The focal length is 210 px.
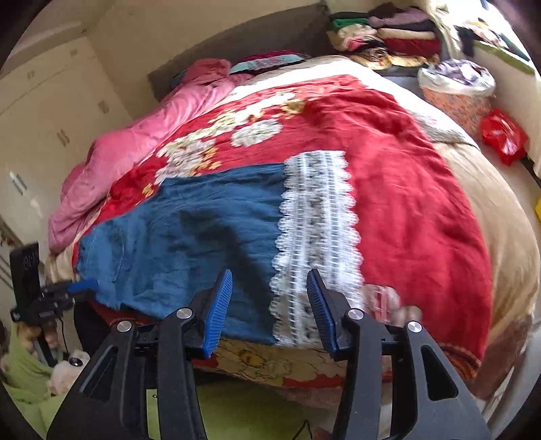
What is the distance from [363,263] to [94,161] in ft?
2.714

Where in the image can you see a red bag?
(504, 139)

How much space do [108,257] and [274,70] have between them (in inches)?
68.47

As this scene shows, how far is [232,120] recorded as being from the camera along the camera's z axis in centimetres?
50.7

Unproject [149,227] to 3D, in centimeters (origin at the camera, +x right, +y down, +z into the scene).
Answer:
(-19.5, 0.8, 30.0)

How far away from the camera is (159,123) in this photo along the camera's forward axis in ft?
2.441

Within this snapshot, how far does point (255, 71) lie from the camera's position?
4.630ft

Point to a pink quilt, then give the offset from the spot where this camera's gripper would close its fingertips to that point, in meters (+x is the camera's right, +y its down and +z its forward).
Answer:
(142, 135), offset (-0.507, -0.384, 0.538)

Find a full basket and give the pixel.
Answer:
(456,88)

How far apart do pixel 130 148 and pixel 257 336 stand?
797 mm

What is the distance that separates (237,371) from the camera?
0.191 metres

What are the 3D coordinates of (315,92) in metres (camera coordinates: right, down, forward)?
(0.130, -0.360, 0.486)

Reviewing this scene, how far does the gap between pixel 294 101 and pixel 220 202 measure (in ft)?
1.145

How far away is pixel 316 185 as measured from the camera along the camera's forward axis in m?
0.203

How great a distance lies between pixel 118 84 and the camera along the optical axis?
1891 millimetres

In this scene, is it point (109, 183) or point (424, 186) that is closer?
point (424, 186)

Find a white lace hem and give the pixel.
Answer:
[318,230]

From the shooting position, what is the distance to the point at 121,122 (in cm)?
220.4

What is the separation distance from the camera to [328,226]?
0.559ft

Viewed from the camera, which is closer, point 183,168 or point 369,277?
point 369,277

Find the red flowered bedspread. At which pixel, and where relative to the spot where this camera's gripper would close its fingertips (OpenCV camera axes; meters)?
(406, 176), offset (0.154, -0.088, 0.063)

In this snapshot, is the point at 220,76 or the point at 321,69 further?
the point at 220,76
